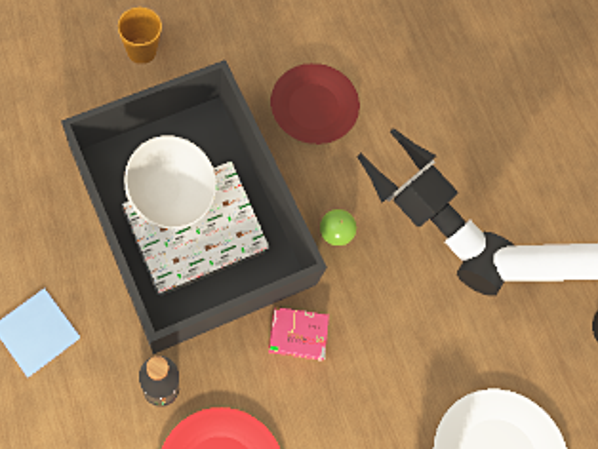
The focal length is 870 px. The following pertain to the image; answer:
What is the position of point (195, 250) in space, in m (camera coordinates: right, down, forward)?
(-0.172, 0.042, 1.435)

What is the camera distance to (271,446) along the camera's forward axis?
140.8cm

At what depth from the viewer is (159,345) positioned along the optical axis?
1.382 m

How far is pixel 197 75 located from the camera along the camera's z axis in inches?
57.83

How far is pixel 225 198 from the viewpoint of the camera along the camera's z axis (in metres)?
1.461

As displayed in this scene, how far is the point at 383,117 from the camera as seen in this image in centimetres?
162.2

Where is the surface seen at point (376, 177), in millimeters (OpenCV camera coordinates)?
(122, -75, 1412)

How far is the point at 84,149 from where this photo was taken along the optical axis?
60.11 inches

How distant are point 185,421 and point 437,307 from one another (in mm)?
466

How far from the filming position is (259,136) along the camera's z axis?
4.756ft

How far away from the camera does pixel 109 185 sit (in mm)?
1513

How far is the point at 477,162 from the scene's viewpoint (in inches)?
63.65

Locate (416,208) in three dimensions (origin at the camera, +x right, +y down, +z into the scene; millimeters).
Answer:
(185, -27, 1422)
